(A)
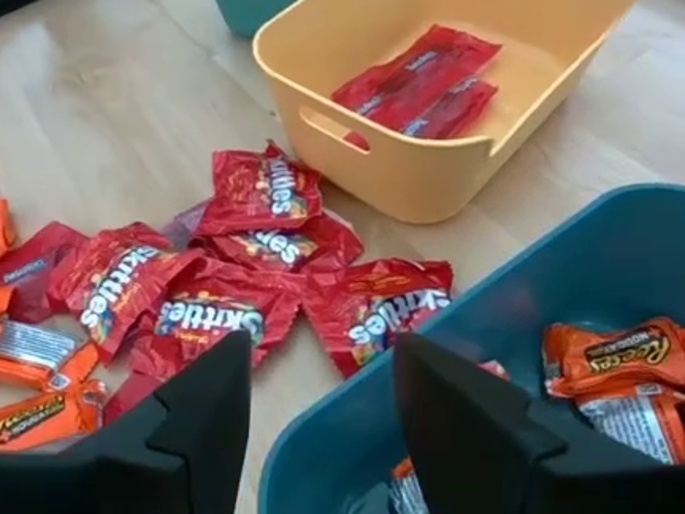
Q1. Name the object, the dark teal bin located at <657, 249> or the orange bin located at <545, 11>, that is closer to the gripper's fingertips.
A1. The dark teal bin.

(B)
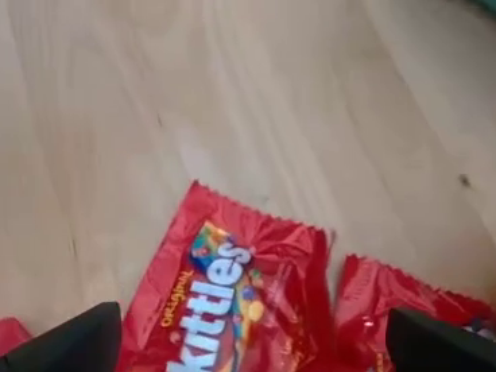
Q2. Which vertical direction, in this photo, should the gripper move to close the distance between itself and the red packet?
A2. Down.

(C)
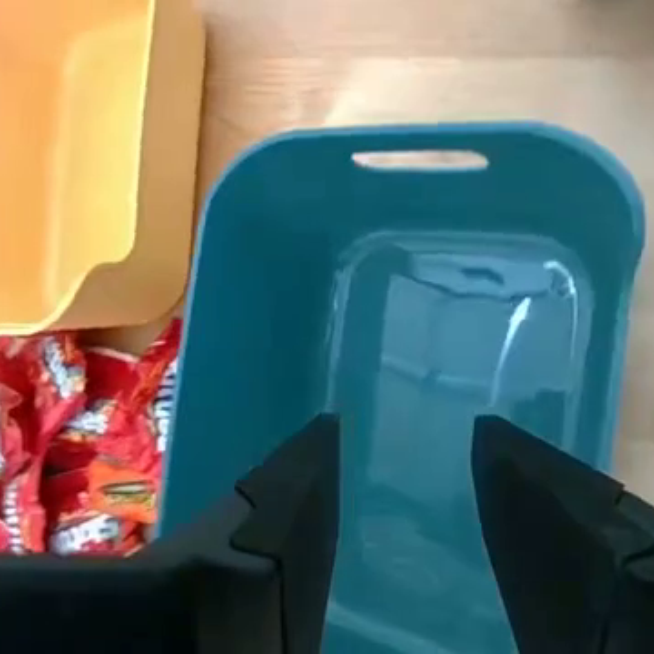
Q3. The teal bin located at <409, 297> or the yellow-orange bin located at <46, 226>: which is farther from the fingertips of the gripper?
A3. The yellow-orange bin.

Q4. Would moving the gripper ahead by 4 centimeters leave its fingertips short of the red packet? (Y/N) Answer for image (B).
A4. N.

